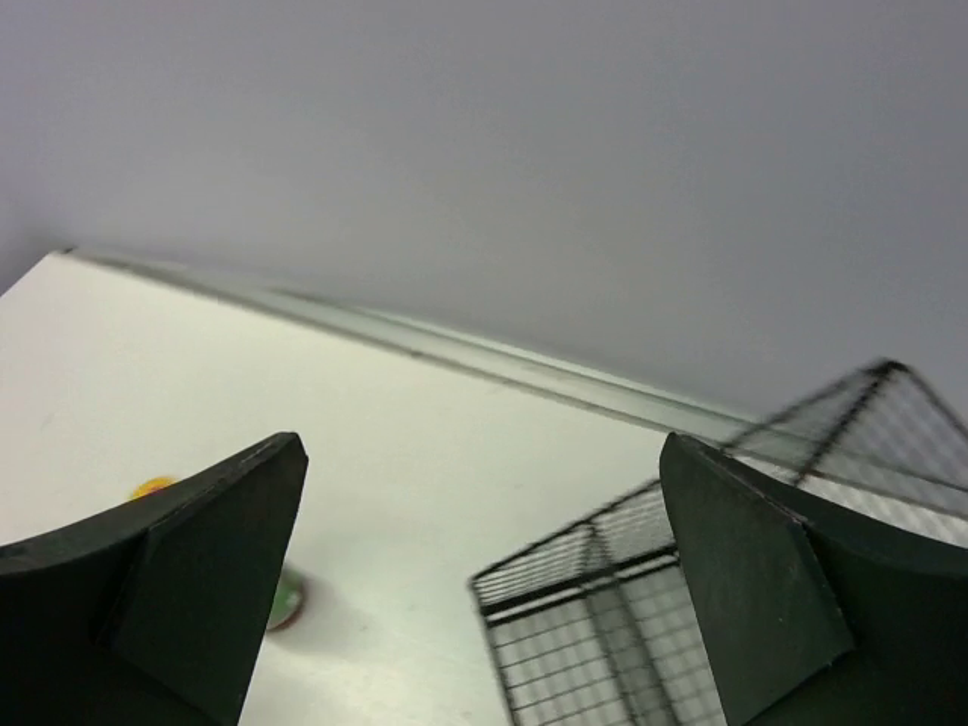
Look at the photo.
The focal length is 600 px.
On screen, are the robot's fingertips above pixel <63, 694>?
Yes.
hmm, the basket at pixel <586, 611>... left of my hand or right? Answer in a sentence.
Aligning the TCP with the basket at pixel <586, 611> requires a shift to the right.
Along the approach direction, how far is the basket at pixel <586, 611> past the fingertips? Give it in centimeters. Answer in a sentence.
Looking down the gripper's axis, the fingertips are behind the basket at pixel <586, 611> by 6.8 cm.
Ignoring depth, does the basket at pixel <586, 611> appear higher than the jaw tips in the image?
No.
